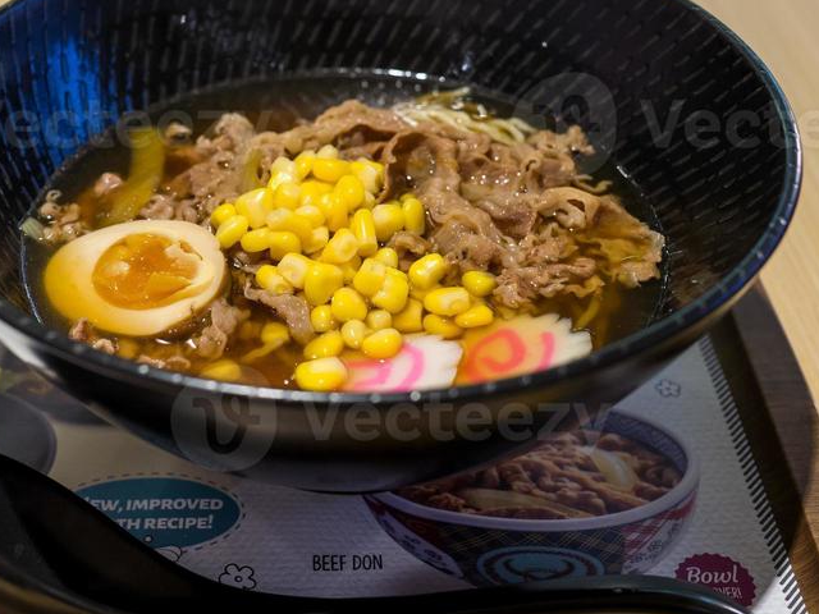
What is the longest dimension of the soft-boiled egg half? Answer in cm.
4.4 centimetres or so.
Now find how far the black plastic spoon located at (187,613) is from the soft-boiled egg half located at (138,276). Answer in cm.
Approximately 8.5 centimetres.
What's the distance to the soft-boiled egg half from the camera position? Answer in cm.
About 37.7 centimetres.
